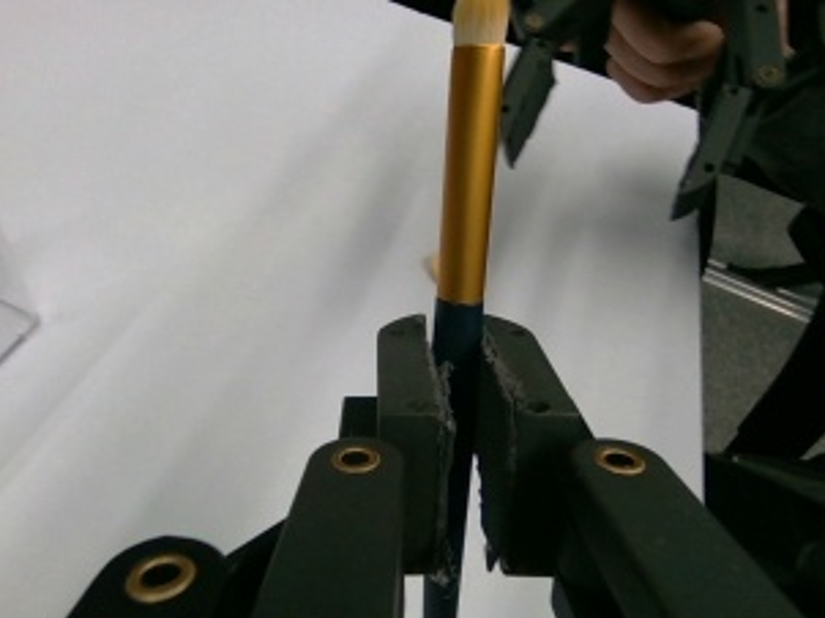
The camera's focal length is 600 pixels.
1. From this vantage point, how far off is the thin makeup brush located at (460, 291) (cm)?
About 9.2 cm
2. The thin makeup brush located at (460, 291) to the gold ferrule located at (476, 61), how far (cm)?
About 3.4 cm
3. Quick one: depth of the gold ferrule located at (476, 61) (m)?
About 0.086 m
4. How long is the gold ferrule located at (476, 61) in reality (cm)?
About 3.7 cm
